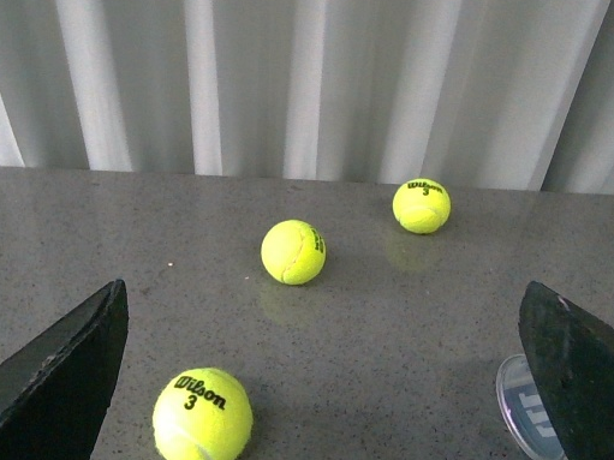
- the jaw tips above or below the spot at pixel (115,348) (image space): above
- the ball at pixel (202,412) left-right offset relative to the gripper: left by 0.056 m
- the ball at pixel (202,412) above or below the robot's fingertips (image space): below
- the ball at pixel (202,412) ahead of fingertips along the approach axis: 0.123 m
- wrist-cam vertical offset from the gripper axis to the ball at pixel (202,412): down by 0.205 m
